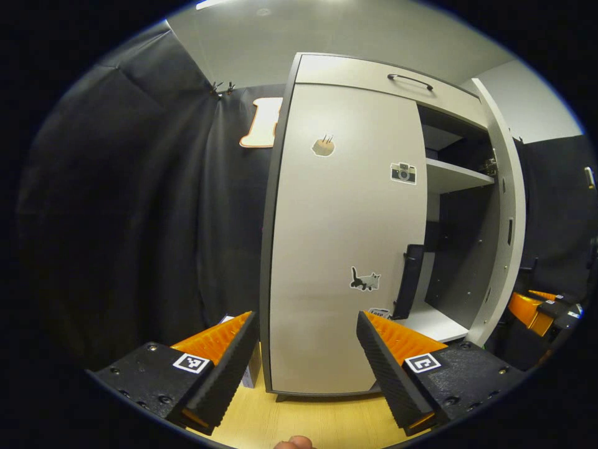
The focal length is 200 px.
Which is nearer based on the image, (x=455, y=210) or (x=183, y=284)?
(x=455, y=210)

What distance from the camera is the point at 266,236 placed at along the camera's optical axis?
0.302m

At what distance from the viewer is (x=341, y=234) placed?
0.300 meters

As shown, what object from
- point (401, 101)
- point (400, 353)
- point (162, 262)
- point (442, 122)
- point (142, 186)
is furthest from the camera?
point (162, 262)

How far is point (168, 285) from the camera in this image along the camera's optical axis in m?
0.603

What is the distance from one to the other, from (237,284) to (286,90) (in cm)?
77.4

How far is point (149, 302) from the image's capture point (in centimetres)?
49.6

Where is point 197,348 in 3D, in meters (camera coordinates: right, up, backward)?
(-0.058, -0.078, -0.079)

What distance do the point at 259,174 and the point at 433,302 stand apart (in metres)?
0.839

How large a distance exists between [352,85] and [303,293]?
0.456m

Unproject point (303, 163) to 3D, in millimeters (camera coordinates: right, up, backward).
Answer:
(6, 111, -303)

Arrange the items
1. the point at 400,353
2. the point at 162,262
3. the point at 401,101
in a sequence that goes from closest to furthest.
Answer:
1. the point at 400,353
2. the point at 401,101
3. the point at 162,262

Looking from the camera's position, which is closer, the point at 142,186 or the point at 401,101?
the point at 401,101

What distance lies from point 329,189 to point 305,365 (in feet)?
1.285

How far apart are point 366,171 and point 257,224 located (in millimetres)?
542

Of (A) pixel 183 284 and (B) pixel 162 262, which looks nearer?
(B) pixel 162 262

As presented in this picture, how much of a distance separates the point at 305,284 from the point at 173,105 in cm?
76.4

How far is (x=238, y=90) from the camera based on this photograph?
0.776 meters

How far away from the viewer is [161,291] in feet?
1.855

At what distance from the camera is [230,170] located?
2.501 ft

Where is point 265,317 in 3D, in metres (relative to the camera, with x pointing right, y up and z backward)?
(-0.061, -0.182, -0.309)

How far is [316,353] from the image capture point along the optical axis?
0.308 meters

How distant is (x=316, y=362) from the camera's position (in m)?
0.309
